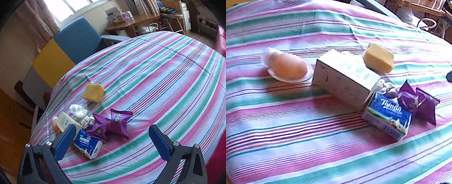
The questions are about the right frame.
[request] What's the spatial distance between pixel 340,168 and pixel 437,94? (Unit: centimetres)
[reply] roughly 32 cm
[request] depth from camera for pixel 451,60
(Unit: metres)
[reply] roughly 0.63 m
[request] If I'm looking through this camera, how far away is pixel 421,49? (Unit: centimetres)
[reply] roughly 59 cm
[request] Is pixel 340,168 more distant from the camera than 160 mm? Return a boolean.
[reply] true
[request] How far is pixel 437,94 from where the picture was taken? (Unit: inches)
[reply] roughly 17 in
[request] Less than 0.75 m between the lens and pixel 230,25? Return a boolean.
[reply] true
